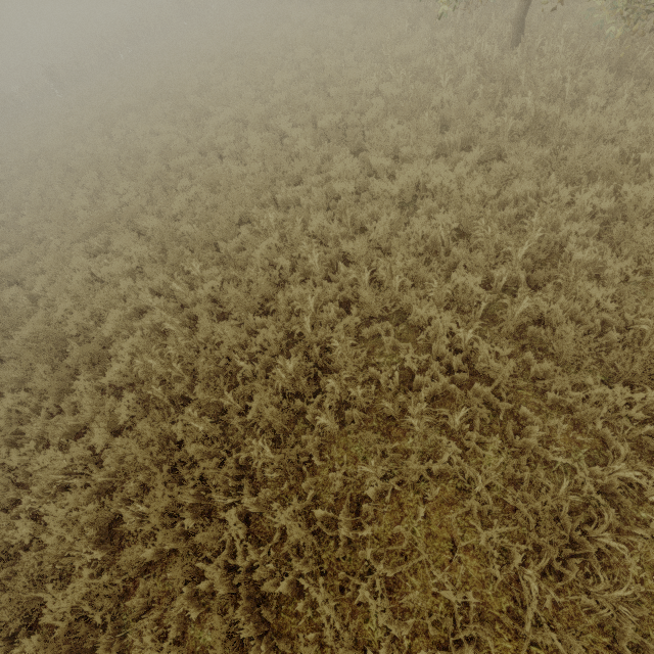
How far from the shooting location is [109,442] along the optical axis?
203 inches

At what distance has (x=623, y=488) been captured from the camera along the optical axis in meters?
3.21

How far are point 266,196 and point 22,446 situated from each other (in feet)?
23.0

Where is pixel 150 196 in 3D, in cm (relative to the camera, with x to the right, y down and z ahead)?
(-550, -407, 1021)

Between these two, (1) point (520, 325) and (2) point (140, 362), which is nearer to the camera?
(1) point (520, 325)

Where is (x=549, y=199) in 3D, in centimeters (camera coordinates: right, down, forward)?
(364, -208, 536)

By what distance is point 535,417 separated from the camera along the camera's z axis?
12.5ft

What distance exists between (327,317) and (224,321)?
2.01 m

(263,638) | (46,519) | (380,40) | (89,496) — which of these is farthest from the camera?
(380,40)

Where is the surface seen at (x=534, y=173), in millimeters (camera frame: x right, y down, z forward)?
(3644, -2695, 5730)

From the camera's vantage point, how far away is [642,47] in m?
6.29

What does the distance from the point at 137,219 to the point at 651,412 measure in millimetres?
10958

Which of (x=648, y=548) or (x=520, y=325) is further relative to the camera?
(x=520, y=325)

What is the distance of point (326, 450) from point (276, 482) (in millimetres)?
802

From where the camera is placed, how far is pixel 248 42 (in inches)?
642

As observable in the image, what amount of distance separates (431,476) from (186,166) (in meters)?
10.7

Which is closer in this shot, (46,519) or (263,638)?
(263,638)

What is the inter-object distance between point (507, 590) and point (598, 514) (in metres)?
1.21

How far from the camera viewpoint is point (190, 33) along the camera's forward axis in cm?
2005

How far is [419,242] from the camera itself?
5.74m

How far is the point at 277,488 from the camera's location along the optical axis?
436cm

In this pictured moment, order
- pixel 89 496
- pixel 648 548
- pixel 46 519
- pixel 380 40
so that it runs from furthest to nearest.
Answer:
pixel 380 40, pixel 89 496, pixel 46 519, pixel 648 548

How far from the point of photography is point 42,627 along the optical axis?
4273 mm
